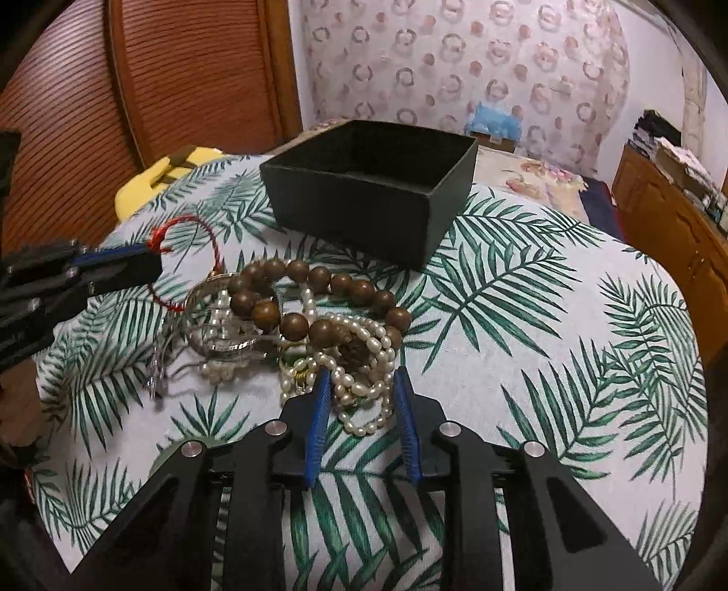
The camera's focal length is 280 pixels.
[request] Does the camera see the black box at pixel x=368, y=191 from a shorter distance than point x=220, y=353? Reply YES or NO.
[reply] NO
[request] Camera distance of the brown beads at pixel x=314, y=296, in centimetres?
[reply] Its depth is about 16.5 cm.
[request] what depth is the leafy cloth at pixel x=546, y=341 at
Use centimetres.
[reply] Depth: 13.7 cm.
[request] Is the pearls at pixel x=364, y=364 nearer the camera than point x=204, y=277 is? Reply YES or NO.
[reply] YES
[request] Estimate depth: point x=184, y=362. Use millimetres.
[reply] Close to 143 mm.
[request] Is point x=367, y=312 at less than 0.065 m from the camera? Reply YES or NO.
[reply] NO
